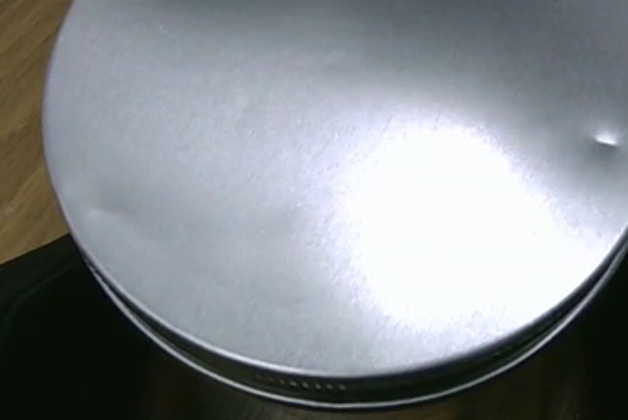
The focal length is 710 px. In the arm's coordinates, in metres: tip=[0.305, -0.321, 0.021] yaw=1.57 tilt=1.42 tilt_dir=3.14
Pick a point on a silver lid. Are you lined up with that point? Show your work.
Silver lid: pixel (353, 117)
Where the gripper would land if lowered vertically: (366, 202)
Gap right in the image: about 0.003 m
Gap up in the image: about -0.016 m (measured in the arm's xy plane; from this camera angle, the point appears above the landing spot)
Image right, in the arm's axes = (cos(yaw), sin(yaw)) = (cos(1.57), sin(1.57)) = (0.001, 1.000)
Image up, in the arm's axes = (-sin(yaw), cos(yaw)) = (-1.000, 0.001)
Move = gap right * image right + gap up * image up = 0.003 * (0.001, 1.000) + (-0.016) * (-1.000, 0.001) = (0.016, 0.003) m
Target = tip + move = (0.305, -0.321) + (0.016, 0.003) = (0.321, -0.318) m
Length of the move = sqrt(0.016^2 + 0.003^2) = 0.016 m
Lined up (within 0.02 m)? 0.016 < 0.02, so yes
